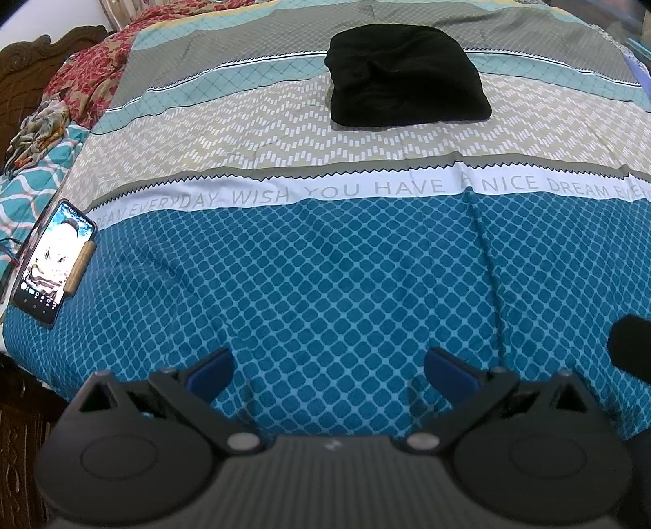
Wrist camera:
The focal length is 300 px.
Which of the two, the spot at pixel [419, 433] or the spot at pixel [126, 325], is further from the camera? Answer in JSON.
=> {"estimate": "spot at pixel [126, 325]"}
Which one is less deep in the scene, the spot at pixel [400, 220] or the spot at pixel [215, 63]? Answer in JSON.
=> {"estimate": "spot at pixel [400, 220]"}
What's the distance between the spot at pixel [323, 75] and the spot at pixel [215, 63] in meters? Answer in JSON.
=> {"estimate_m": 0.281}
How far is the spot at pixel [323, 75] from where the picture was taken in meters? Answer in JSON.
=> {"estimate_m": 0.479}
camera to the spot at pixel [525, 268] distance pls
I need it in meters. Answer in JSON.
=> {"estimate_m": 0.217}
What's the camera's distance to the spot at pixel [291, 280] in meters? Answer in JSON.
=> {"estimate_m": 0.256}
